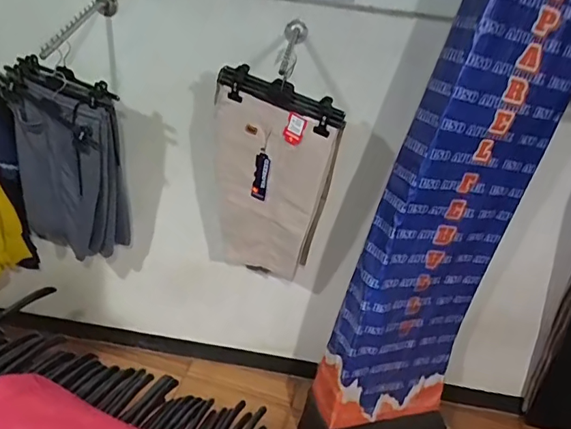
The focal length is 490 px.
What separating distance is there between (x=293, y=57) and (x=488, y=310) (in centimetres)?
95.6

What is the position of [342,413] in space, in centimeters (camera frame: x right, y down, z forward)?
(16.2, 56.4, 139.5)

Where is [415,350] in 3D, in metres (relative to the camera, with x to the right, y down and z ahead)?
(0.384, 0.399, 1.452)

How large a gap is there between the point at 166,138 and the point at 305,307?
0.718 meters

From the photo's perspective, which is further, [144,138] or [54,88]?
[144,138]

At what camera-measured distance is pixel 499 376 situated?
1.622m

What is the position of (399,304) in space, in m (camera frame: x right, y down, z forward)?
(0.309, 0.244, 1.337)

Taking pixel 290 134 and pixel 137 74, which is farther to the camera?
pixel 137 74

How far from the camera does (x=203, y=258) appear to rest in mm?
1647

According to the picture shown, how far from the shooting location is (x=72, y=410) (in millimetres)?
497

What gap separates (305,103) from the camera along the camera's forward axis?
3.839ft

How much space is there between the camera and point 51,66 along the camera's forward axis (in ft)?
3.964

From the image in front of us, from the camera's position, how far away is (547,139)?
1.174 m

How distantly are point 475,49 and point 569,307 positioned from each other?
847 mm

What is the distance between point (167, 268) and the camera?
5.510 ft

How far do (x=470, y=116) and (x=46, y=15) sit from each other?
3.764 feet

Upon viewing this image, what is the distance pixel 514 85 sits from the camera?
103.6 cm

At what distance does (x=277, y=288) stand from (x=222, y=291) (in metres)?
0.198

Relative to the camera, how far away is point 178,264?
1.669 meters

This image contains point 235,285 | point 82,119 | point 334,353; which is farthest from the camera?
point 235,285

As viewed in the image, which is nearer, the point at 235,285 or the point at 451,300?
the point at 451,300

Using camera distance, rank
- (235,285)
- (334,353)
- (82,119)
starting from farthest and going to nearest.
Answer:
(235,285), (334,353), (82,119)

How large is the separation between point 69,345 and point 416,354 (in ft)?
3.775
